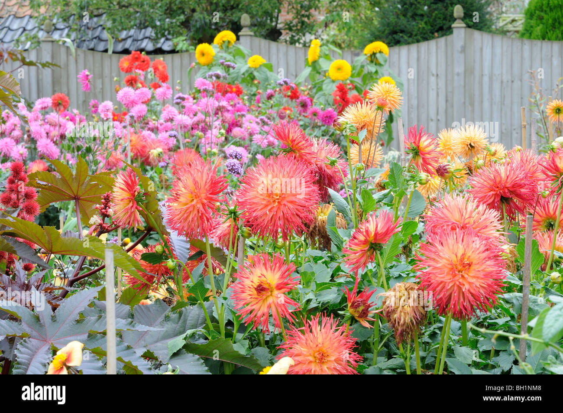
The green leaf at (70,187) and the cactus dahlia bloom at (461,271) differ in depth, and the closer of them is the cactus dahlia bloom.
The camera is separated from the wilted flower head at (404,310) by 1.39m.
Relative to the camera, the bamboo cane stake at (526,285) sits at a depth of 1.47m.
